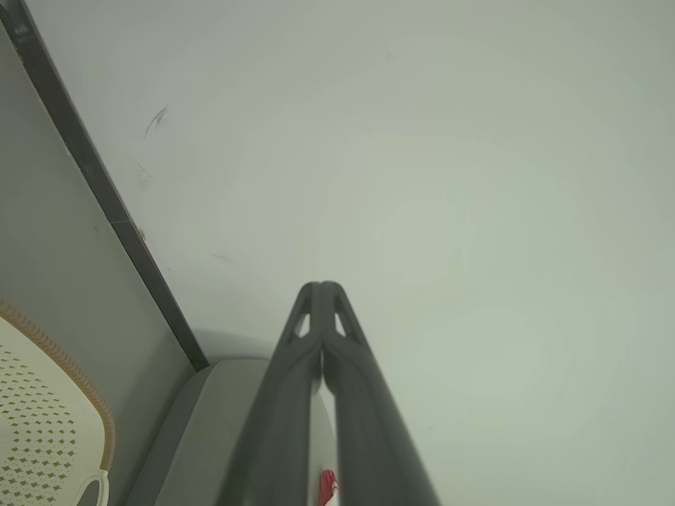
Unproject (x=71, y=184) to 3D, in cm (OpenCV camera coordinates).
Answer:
(-43.2, -11.1, 53.3)

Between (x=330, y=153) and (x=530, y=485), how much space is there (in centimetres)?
117.4

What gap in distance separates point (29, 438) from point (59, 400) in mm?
80

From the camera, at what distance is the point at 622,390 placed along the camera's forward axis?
765mm

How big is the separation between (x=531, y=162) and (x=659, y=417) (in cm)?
77.5

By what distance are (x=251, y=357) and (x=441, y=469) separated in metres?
0.67

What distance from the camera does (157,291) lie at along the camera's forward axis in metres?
0.70

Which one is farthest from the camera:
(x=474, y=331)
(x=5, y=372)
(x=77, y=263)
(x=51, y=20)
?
(x=474, y=331)

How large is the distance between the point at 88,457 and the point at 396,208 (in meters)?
0.53

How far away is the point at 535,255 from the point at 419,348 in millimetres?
296

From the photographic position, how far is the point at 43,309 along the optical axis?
47.2 centimetres

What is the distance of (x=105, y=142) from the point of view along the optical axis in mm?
528

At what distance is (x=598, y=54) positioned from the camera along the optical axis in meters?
0.42

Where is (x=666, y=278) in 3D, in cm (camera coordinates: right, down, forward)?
(56.6, 4.4, 59.1)

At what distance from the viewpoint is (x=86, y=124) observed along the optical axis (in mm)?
512

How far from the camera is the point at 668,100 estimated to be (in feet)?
1.43

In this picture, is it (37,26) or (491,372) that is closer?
(37,26)

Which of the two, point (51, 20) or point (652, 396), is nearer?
point (51, 20)

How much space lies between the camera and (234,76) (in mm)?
465

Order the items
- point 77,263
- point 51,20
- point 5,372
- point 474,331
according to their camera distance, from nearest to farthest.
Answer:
point 5,372, point 51,20, point 77,263, point 474,331

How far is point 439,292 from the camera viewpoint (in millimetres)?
653

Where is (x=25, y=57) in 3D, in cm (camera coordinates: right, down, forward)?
(-44.7, -28.1, 45.1)

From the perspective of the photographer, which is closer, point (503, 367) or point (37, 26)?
point (37, 26)
